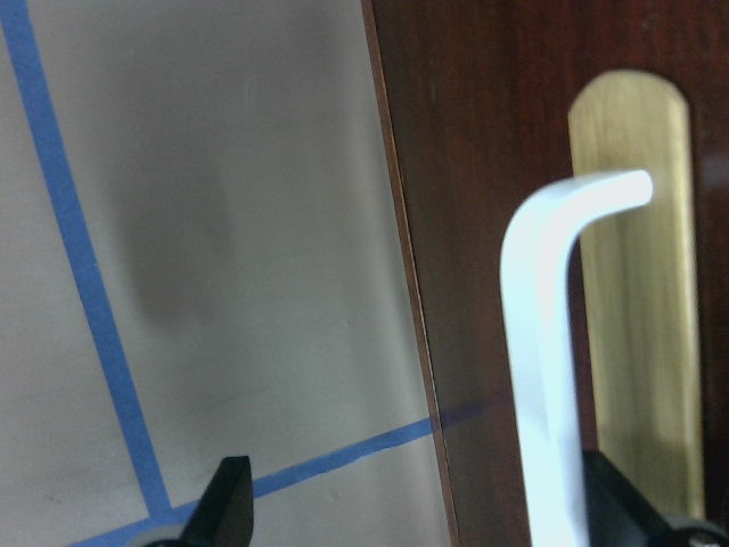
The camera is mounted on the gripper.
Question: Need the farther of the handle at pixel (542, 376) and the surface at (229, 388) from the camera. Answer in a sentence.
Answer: Given the handle at pixel (542, 376) and the surface at (229, 388), the farther one from the lens is the surface at (229, 388).

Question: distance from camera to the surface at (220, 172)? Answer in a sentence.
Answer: The surface at (220, 172) lies at roughly 23.6 centimeters from the camera.

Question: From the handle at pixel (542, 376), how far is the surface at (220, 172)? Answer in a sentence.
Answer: The actual distance between the handle at pixel (542, 376) and the surface at (220, 172) is close to 17.5 centimeters.

